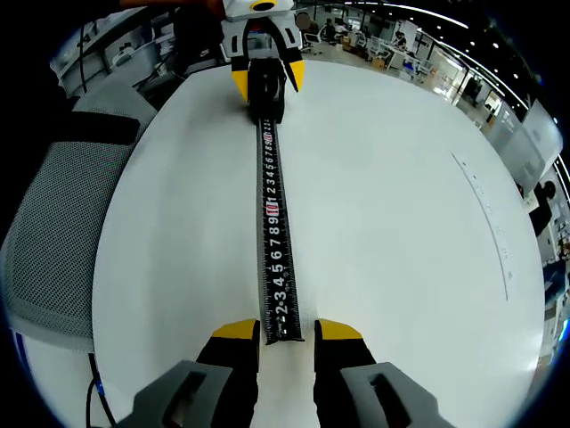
- the surface at 263,176 or the surface at 246,292 nearer camera: The surface at 246,292.
- the case at 267,89 ↔ the surface at 210,291 distance: 23 cm.
- the case at 267,89 z-depth: 18 cm.
